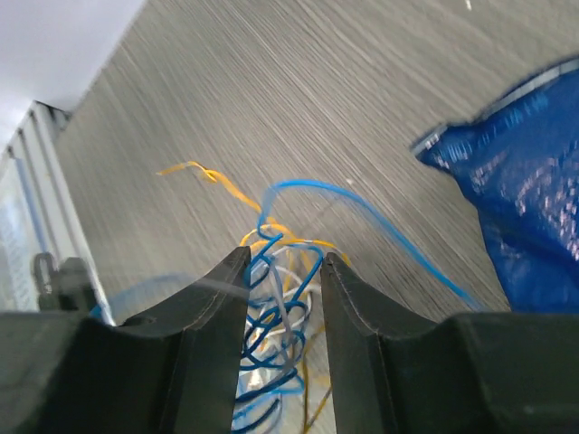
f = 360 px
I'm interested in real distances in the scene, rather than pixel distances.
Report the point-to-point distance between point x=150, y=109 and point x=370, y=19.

Approximately 18.7 centimeters

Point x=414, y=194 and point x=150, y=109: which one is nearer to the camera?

Point x=414, y=194

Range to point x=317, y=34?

Approximately 21.3 centimeters

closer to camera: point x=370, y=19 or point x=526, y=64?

Point x=526, y=64

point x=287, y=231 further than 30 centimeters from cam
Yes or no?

No

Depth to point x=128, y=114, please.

Approximately 30.6 centimeters

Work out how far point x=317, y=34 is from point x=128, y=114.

Approximately 18.4 centimeters

